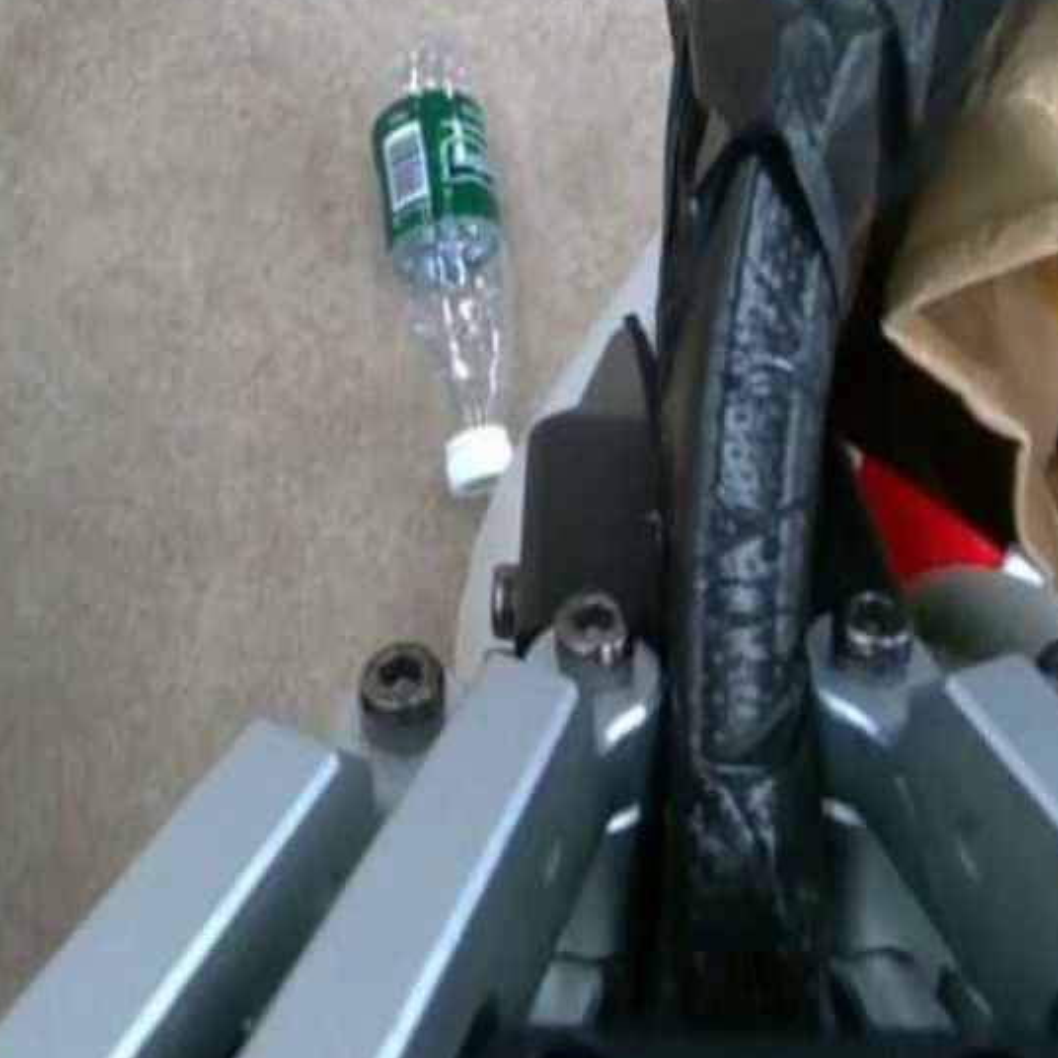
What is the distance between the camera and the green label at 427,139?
479 millimetres
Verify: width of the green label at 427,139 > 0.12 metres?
No
